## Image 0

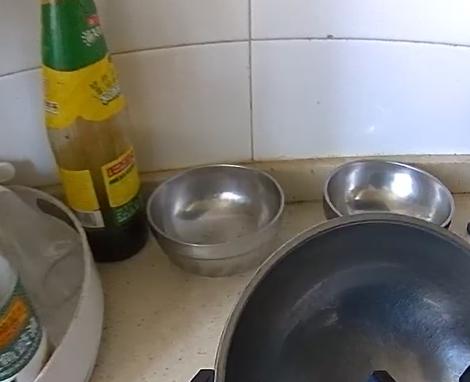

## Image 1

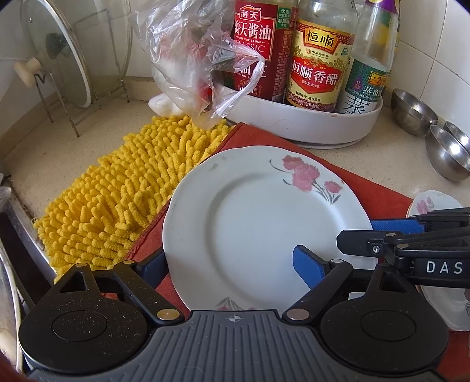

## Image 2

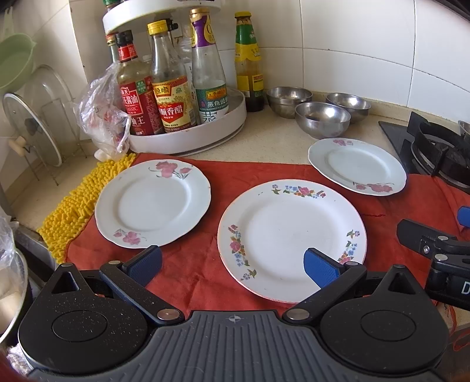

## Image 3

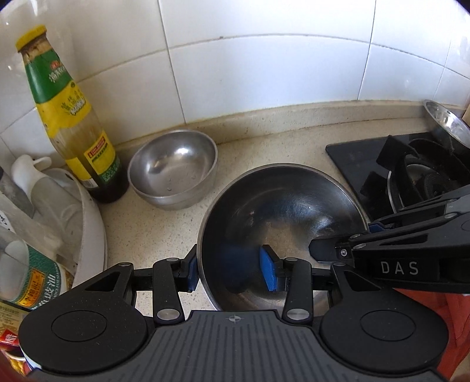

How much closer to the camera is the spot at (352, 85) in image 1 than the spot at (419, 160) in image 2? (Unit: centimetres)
11.1 centimetres
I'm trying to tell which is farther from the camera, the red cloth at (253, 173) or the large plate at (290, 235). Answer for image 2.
The red cloth
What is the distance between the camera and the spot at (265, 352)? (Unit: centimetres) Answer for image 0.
14.0 centimetres
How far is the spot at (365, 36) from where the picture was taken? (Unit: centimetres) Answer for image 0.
40.1 centimetres
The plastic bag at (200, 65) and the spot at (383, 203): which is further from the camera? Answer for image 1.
The spot at (383, 203)
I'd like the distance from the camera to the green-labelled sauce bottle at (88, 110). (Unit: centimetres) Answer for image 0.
33.8 centimetres
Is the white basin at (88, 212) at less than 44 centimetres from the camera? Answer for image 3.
Yes
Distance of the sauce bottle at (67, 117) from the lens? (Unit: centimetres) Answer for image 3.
17.5 centimetres
